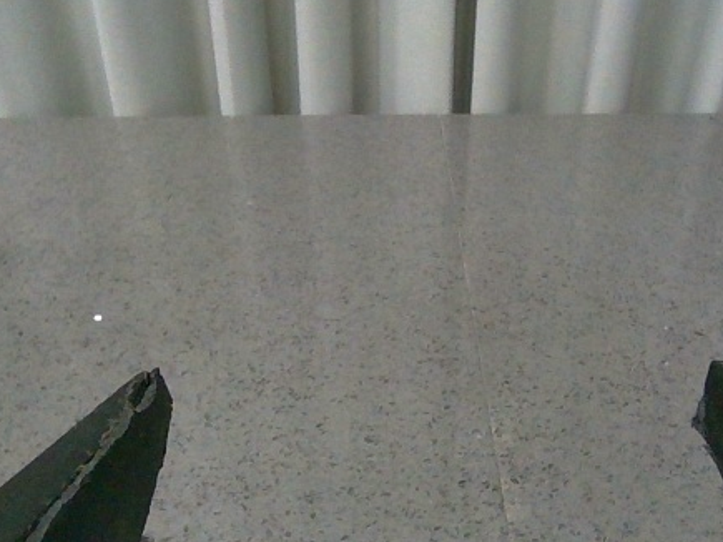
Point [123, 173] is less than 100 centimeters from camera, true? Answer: Yes.
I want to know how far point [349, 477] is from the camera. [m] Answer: About 0.291 meters.
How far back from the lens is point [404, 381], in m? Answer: Close to 0.341 meters.
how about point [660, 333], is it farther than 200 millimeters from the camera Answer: Yes.
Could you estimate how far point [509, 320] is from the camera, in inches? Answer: That's 15.1 inches.
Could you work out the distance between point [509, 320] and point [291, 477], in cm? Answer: Looks like 15.9 centimeters.
